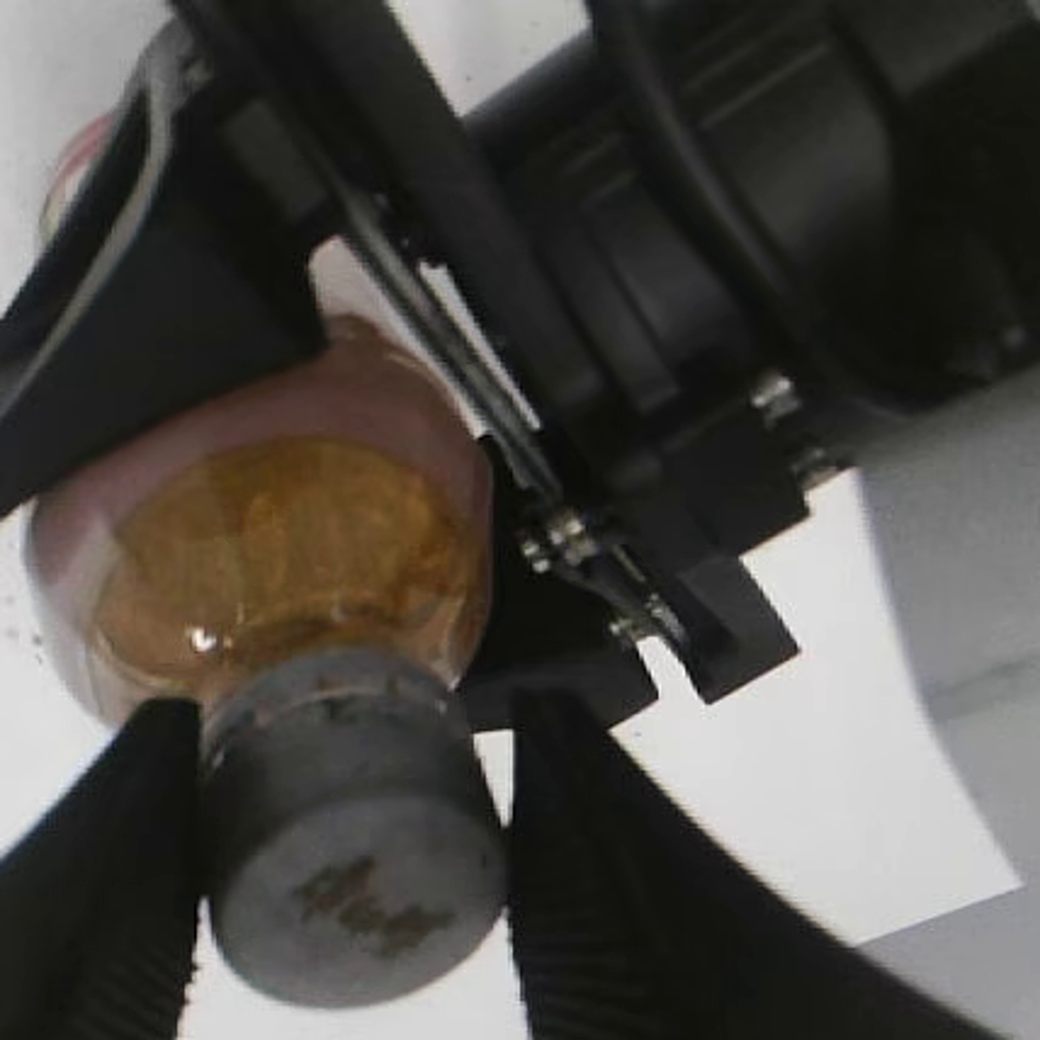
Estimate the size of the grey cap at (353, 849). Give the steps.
Actual size ≈ 3.4 cm
Endpoints: (339, 649), (365, 1003)
Size in pixels = √((365 − 339)² + (1003 − 649)²) = 355 px
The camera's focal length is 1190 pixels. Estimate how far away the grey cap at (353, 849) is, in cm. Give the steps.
Distance = focal length × actual size / size in pixels = 1190 × 3.4 / 355 = 11.4 cm
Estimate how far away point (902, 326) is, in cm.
12.9
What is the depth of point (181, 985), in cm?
10.8
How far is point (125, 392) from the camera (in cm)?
13.5
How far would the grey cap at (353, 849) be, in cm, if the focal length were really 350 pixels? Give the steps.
Distance = focal length × actual size / size in pixels = 350 × 3.4 / 355 = 3.4 cm
